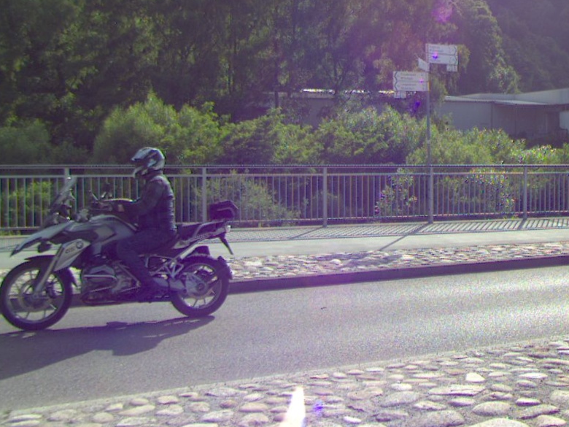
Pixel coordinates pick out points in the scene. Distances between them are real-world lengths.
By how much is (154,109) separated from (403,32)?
3983 centimetres

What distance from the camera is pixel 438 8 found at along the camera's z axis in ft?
251

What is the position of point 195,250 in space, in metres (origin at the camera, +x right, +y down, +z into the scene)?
(-0.87, 0.35, 7.61)

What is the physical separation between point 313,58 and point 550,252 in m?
63.1

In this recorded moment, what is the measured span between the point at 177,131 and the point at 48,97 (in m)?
33.2

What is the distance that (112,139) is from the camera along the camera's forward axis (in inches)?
1716

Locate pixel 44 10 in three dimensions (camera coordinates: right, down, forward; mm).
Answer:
(-21142, -17550, 67142)

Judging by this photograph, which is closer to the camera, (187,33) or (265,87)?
(187,33)

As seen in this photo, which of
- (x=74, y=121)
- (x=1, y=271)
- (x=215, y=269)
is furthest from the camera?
(x=74, y=121)

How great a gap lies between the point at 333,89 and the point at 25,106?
29269mm

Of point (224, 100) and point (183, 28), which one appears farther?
point (224, 100)

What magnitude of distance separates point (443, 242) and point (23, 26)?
219 feet

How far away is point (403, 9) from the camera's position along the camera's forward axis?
247 feet

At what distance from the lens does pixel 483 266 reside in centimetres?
1049

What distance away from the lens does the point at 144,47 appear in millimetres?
76195

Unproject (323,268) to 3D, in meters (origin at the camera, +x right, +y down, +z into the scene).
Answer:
(0.55, 0.70, 9.80)

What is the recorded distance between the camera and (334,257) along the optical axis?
34.7 feet

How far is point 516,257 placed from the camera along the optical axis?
1072cm

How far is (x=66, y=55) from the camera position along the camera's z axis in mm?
72400

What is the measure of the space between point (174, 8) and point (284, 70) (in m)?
11.8

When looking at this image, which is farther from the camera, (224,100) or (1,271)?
(224,100)

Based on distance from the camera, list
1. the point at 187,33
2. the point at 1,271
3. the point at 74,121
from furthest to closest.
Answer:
the point at 74,121 → the point at 187,33 → the point at 1,271

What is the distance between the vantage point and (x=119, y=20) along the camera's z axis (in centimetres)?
7308
